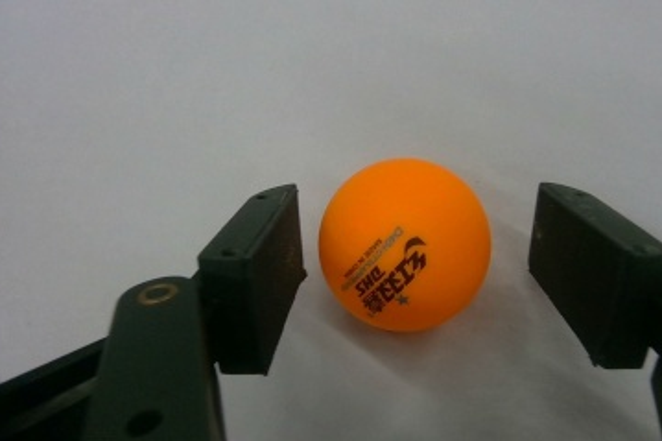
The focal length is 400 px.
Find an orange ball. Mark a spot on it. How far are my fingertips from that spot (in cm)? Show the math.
Where the fingertips would meet: at (420, 244), depth ≈ 11.2 cm
Orange ball: at (404, 235), depth ≈ 7.7 cm
Ahead = object depth − fingertip depth = 7.7 − 11.2 = -3.5 cm
Right of the fingertips ≈ -0.6 cm
Down from the fingertips ≈ -0.4 cm
Total distance = √(ahead² + right² + down²) = √((-3.5)² + (-0.6)² + (-0.4)²) = 3.6 cm
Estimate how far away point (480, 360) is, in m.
0.102
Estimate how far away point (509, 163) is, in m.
0.124
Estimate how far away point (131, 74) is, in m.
0.153
